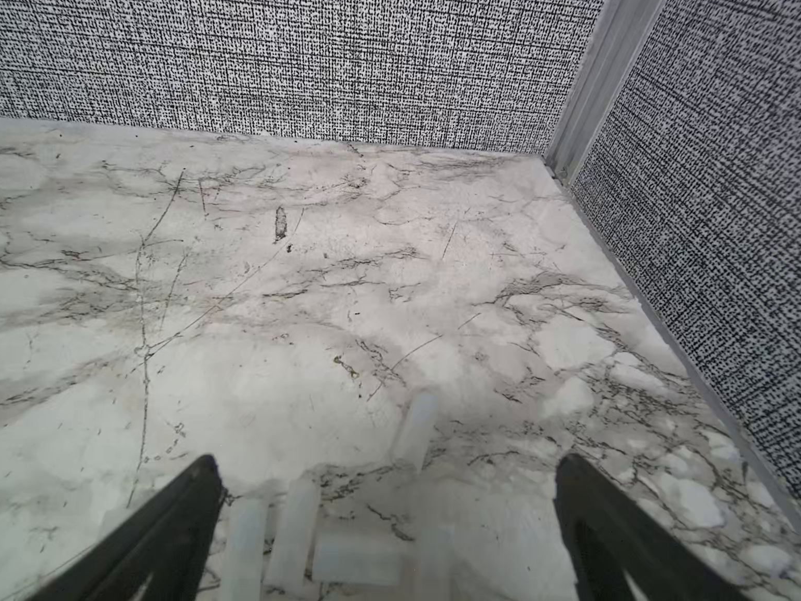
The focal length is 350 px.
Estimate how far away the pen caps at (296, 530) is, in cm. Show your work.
True size ≈ 1.7 cm
Edge pixels: (276, 526), (314, 535)
Size in the image = √((314 − 276)² + (535 − 526)²) = 39 px
Depth = focal length × true size / size in the image = 350 × 1.7 / 39 = 15.3 cm
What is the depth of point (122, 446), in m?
0.170
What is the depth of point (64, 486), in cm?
15.7
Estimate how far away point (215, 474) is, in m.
0.093
